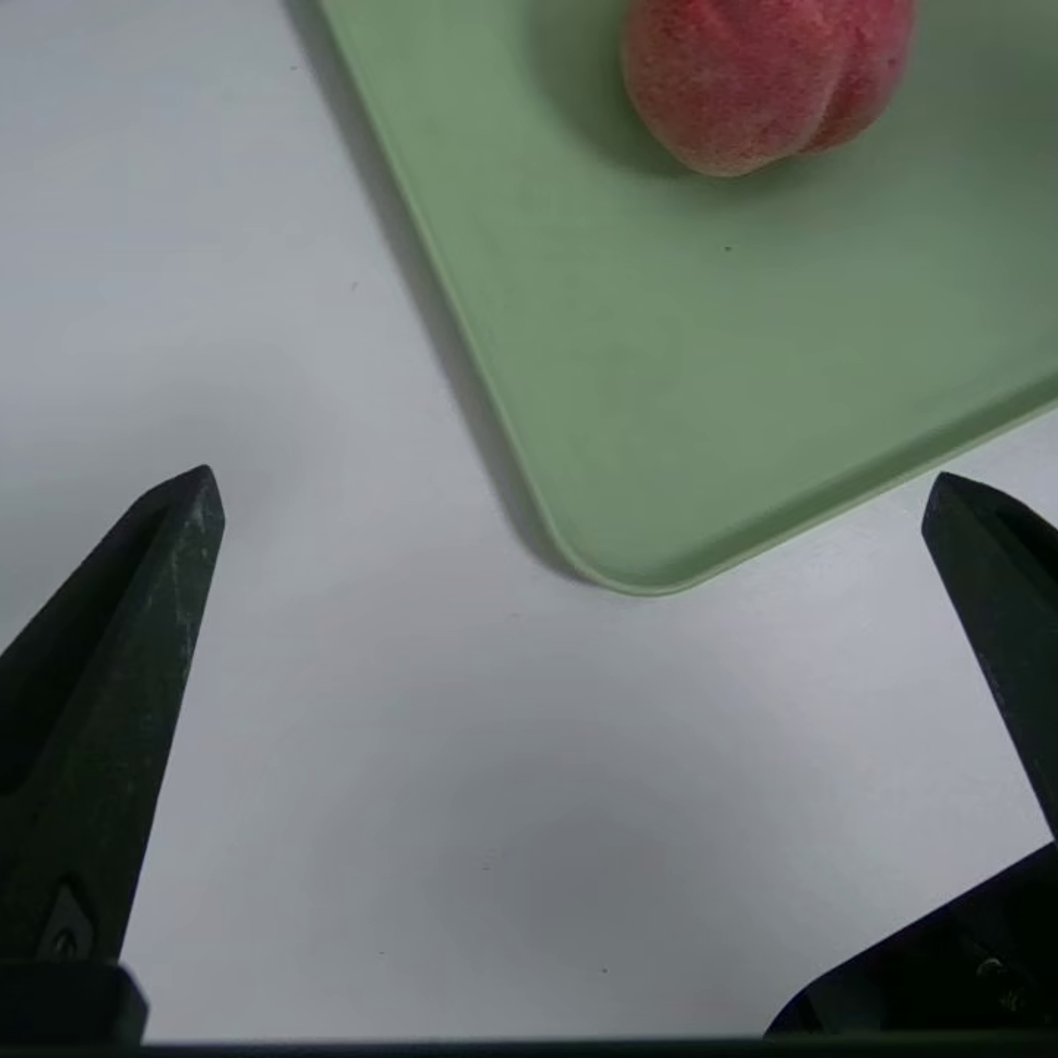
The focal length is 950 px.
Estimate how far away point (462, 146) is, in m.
0.271
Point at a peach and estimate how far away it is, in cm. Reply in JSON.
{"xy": [761, 78], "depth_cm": 22.7}
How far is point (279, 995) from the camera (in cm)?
27.4
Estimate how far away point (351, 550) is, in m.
0.273
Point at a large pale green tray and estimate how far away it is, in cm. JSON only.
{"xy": [775, 332], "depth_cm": 29.1}
